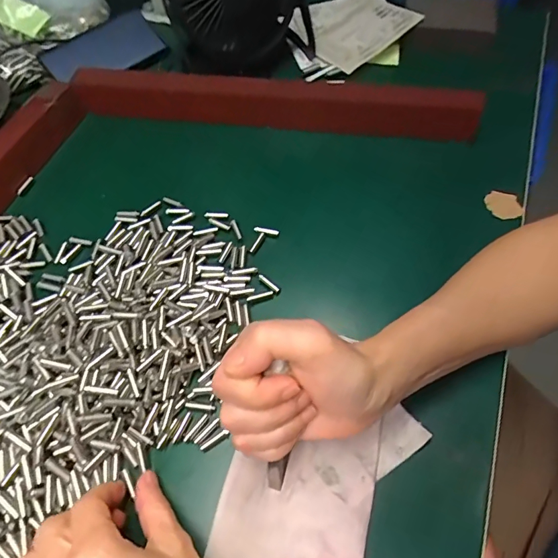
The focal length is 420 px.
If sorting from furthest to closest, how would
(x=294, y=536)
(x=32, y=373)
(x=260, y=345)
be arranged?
(x=32, y=373)
(x=294, y=536)
(x=260, y=345)

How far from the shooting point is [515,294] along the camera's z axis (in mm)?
253

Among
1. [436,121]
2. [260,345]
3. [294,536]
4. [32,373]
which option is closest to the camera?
[260,345]

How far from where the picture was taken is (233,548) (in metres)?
0.24

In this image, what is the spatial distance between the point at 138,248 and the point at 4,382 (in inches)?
5.29

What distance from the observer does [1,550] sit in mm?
243

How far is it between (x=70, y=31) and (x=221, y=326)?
402 millimetres

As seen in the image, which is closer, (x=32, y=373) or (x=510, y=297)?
(x=510, y=297)

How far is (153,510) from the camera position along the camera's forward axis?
237 millimetres

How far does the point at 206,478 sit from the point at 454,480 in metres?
0.15

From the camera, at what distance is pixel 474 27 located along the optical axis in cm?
42.5

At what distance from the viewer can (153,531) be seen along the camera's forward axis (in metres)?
0.23

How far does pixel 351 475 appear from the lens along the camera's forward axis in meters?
0.26

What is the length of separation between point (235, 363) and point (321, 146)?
0.30 metres

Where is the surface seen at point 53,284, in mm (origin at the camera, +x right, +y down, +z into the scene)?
(-183, 5, 340)

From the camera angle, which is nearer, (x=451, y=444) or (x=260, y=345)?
(x=260, y=345)

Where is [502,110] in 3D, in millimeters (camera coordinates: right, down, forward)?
(196, -148, 366)

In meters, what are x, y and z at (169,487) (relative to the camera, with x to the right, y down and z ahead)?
(-0.070, 0.134, 0.268)

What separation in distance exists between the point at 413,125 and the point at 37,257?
0.36 metres

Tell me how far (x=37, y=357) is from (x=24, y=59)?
1.197 ft

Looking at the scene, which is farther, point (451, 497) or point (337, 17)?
point (337, 17)

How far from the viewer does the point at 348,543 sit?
240 mm

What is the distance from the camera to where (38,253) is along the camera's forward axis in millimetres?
358
